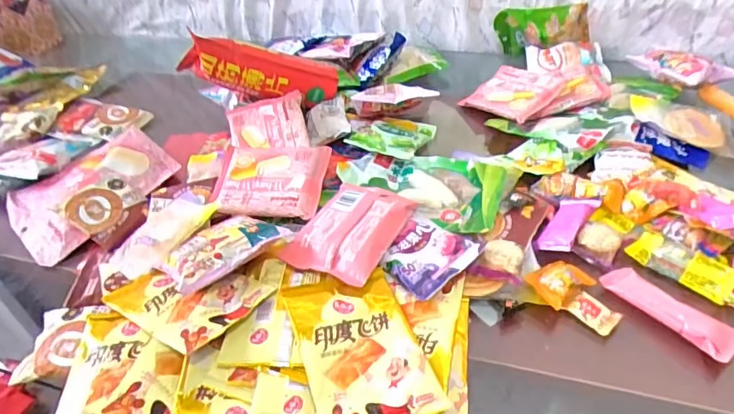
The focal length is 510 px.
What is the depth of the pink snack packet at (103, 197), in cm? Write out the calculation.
Edges: (18, 238), (156, 143)
True size ≈ 21.6 cm
Apparent size = √((156 − 18)² + (238 − 143)²) = 168 px
Distance = focal length × true size ÷ apparent size = 510 × 21.6 ÷ 168 = 65.6 cm
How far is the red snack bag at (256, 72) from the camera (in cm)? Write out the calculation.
Edges: (187, 49), (355, 88)
True size ≈ 24.1 cm
Apparent size = √((355 − 187)² + (88 − 49)²) = 172 px
Distance = focal length × true size ÷ apparent size = 510 × 24.1 ÷ 172 = 71.5 cm
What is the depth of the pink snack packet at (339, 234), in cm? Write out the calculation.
Edges: (279, 255), (415, 204)
True size ≈ 15.4 cm
Apparent size = √((415 − 279)² + (255 − 204)²) = 145 px
Distance = focal length × true size ÷ apparent size = 510 × 15.4 ÷ 145 = 54.2 cm
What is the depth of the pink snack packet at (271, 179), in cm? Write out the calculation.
Edges: (219, 176), (323, 183)
True size ≈ 12.6 cm
Apparent size = √((323 − 219)² + (183 − 176)²) = 104 px
Distance = focal length × true size ÷ apparent size = 510 × 12.6 ÷ 104 = 61.8 cm
